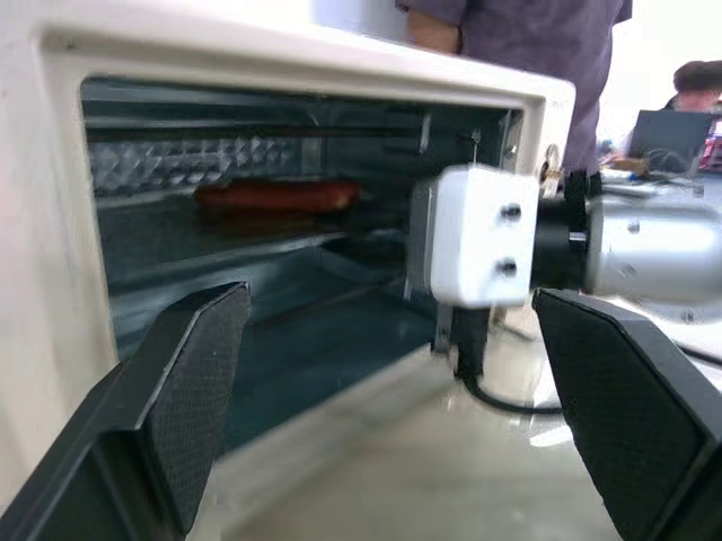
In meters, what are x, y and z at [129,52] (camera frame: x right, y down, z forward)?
(-0.059, -0.056, 0.112)

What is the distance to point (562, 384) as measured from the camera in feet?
0.295

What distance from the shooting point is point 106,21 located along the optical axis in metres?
0.102

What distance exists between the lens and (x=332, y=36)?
0.477ft

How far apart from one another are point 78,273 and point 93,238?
1.0cm

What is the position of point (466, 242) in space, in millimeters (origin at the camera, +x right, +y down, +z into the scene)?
(36, -10, 152)

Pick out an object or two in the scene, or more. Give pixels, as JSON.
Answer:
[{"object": "person", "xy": [508, 29]}]

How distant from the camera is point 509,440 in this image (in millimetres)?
258

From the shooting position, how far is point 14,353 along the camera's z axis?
117mm

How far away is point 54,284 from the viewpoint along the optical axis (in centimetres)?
11.8

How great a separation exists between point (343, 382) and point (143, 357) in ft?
0.672

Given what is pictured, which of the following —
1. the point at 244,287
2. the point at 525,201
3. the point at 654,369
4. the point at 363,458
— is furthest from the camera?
the point at 363,458

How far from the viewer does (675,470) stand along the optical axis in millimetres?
61

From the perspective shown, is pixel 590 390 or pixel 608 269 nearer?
pixel 590 390

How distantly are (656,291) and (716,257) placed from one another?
0.97 inches

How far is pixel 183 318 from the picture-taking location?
75mm

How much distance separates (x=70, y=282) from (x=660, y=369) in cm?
13.7

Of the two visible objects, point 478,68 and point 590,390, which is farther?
point 478,68
